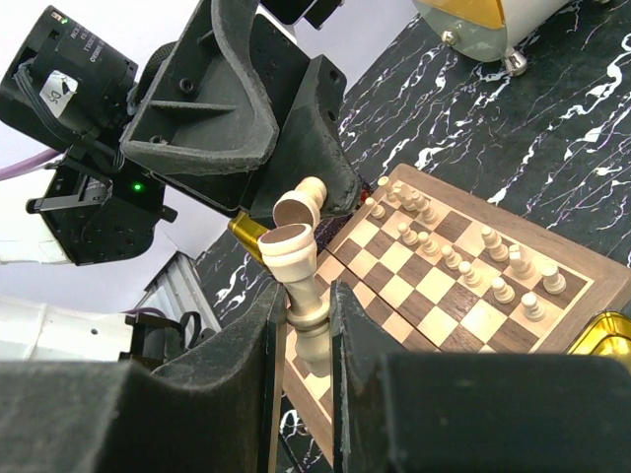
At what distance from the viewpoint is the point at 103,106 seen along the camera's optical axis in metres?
0.244

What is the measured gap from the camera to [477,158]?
0.492m

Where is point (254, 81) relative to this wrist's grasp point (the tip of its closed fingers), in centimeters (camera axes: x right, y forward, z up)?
(-2.0, 1.2, 7.7)

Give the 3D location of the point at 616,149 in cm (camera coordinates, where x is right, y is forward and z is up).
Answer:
(28.9, 39.6, 8.4)

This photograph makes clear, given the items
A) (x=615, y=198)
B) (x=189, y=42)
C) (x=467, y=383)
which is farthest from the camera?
(x=615, y=198)

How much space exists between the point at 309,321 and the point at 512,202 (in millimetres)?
365

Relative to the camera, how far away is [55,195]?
11.56 inches

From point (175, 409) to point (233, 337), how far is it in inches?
1.94

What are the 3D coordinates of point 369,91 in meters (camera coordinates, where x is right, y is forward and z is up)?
(0.089, 0.706, 0.240)

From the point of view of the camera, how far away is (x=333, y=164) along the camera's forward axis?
0.564 feet

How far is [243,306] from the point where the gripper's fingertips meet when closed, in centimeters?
48.1

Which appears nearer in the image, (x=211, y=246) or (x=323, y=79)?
(x=323, y=79)

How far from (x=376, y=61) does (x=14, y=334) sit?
650 millimetres

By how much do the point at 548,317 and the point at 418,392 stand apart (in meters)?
0.353

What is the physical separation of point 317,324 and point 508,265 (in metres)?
0.290

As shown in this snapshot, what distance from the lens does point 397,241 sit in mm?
467

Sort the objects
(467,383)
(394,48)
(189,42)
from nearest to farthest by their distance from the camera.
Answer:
(467,383) → (189,42) → (394,48)

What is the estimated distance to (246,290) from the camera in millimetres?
626

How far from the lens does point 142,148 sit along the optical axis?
0.175 metres

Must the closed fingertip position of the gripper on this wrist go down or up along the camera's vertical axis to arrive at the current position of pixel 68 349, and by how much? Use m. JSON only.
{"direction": "down", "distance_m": 0.088}

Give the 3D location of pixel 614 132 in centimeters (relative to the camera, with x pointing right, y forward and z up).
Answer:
(29.4, 40.6, 10.2)

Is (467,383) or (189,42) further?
(189,42)

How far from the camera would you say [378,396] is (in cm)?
3.7

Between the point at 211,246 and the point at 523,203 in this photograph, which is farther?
the point at 211,246

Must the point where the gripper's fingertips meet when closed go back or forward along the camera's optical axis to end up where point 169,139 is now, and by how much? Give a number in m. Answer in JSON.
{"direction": "forward", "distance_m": 0.039}

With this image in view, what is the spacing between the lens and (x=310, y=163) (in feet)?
0.608

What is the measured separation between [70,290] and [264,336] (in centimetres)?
76.1
